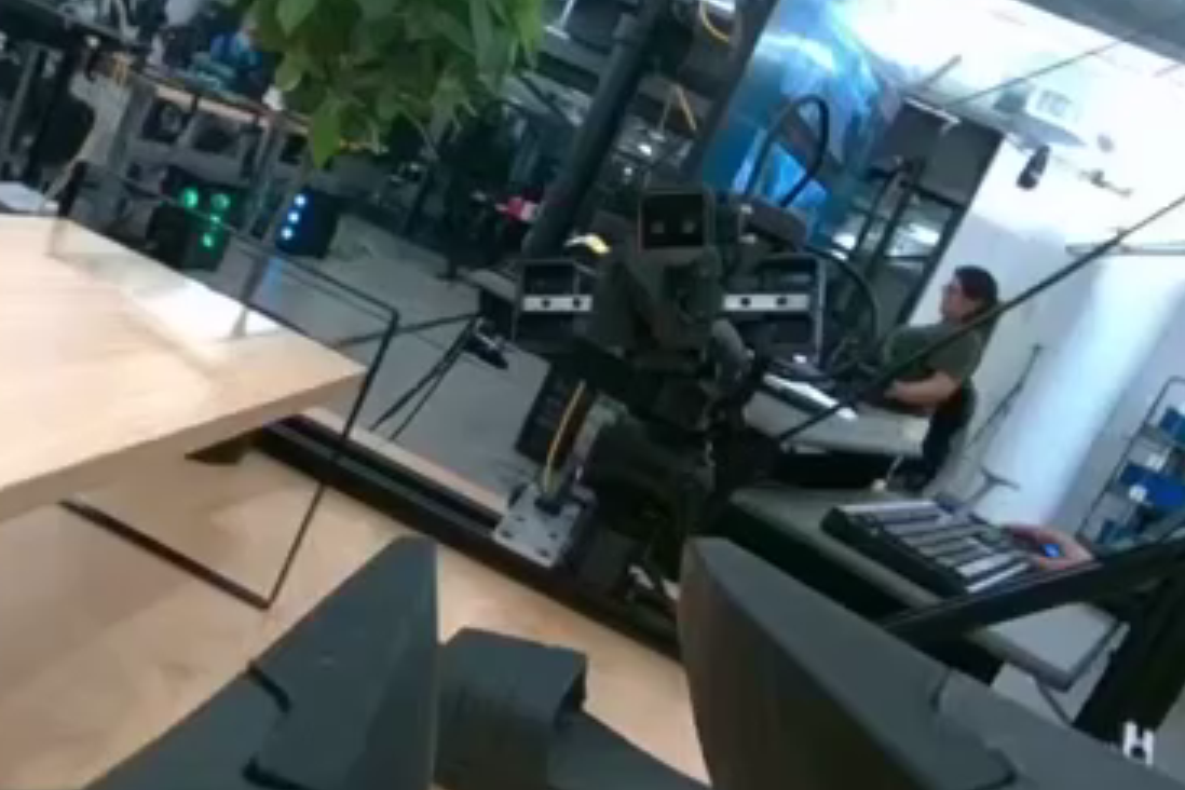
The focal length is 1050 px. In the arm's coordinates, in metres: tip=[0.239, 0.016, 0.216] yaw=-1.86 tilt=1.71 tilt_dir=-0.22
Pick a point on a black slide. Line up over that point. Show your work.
Black slide: pixel (532, 736)
Spot straight below the gripper: below the image
Offset right in the image ≈ 0.091 m
Offset up in the image ≈ 0.337 m
Image right, in the arm's axes = (cos(yaw), sin(yaw)) = (cos(-1.86), sin(-1.86)) = (-0.285, -0.958)
Image up, in the arm's axes = (-sin(yaw), cos(yaw)) = (0.958, -0.285)
Move = offset right × image right + offset up × image up = 0.091 × (-0.285, -0.958) + 0.337 × (0.958, -0.285) = (0.297, -0.183) m
New position = tip + move = (0.239, 0.016) + (0.297, -0.183) = (0.536, -0.167) m
Distance to move = √(0.297² + (-0.183)²) = 0.349 m
Lined up before moving (within 0.02 m)? 0.349 ≥ 0.02, so no
